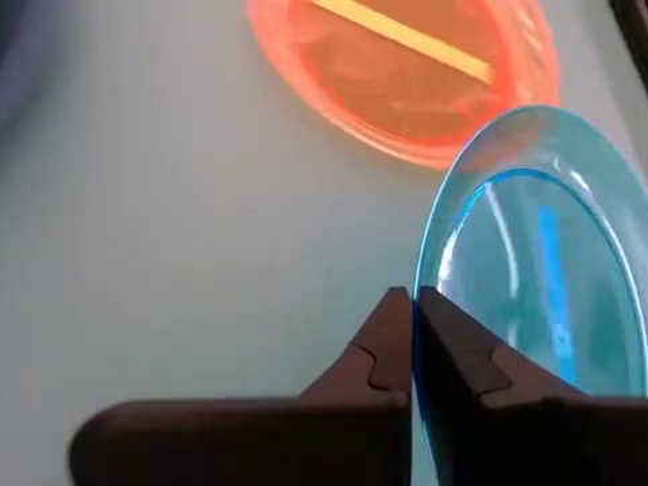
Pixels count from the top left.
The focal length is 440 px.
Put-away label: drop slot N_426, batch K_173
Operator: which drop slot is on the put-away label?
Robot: The drop slot is N_426.
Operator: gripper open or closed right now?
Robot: closed, pinching a thin rim
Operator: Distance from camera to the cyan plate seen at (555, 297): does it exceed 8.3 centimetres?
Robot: yes
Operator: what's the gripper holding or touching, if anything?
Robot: edge of a clear blue plate
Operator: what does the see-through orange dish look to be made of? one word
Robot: Plastic
